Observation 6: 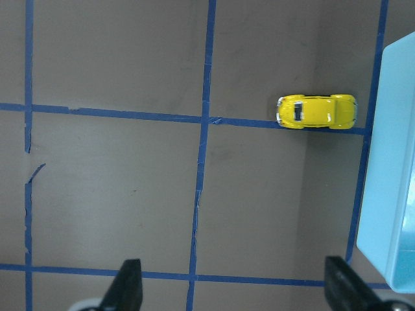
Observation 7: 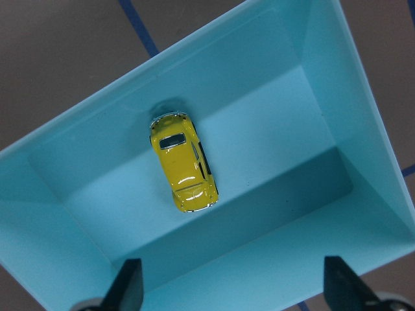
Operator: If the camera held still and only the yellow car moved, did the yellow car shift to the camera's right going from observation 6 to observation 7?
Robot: No
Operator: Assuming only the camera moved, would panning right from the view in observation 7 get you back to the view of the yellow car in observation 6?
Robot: No
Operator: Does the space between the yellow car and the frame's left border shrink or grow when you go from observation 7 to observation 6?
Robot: Grow
